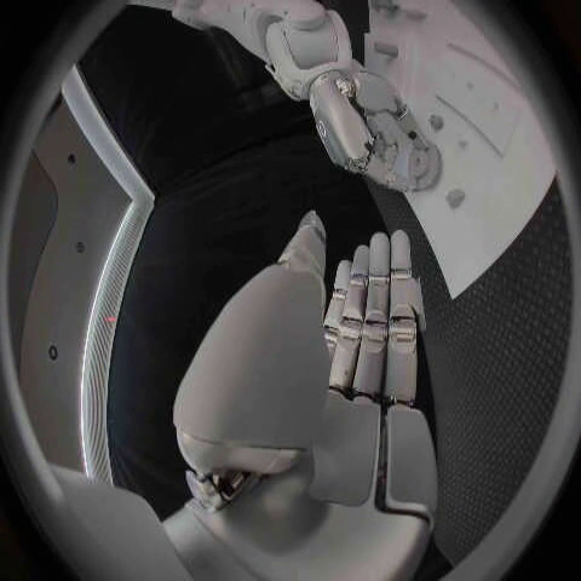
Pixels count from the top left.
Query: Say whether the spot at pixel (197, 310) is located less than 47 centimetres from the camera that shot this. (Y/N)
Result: N
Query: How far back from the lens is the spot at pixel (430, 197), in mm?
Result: 194 millimetres
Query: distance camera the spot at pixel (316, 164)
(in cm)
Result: 105.6 centimetres
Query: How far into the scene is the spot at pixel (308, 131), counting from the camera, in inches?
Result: 51.2 inches
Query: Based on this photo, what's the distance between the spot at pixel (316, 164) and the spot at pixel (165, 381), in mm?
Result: 1414 millimetres
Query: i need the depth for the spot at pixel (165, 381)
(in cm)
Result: 62.2 centimetres
